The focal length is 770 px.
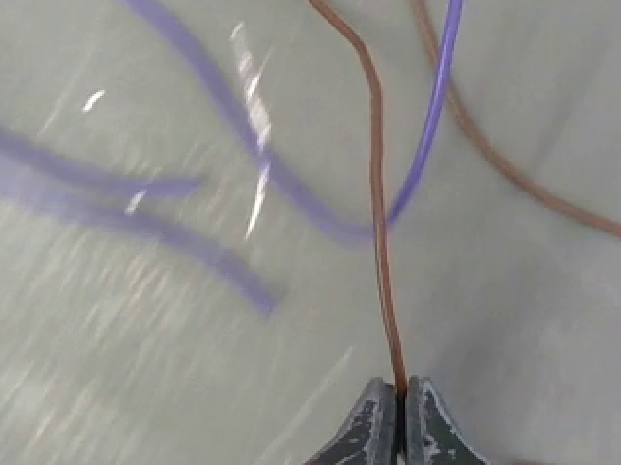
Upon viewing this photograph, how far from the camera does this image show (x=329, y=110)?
0.158m

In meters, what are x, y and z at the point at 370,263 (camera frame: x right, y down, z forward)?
(0.013, 0.007, 0.161)

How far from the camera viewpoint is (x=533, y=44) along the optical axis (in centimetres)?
15.4

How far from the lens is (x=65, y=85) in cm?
16.2

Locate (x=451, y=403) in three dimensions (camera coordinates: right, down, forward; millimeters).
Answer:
(30, 37, 163)

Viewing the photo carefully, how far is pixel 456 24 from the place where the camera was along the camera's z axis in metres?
0.155

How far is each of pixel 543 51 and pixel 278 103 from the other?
0.055 m

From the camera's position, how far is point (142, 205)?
0.163m

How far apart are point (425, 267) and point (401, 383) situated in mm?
25

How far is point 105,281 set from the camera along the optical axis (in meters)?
0.165

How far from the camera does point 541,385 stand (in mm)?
161

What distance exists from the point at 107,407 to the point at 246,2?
8.8cm

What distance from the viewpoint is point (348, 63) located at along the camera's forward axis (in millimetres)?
157

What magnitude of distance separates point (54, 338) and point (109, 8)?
0.221 feet

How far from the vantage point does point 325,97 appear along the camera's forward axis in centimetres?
15.8

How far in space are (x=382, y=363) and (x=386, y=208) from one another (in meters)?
0.033

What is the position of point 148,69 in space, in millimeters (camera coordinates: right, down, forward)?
(-31, -32, 160)

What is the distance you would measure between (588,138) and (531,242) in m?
0.025
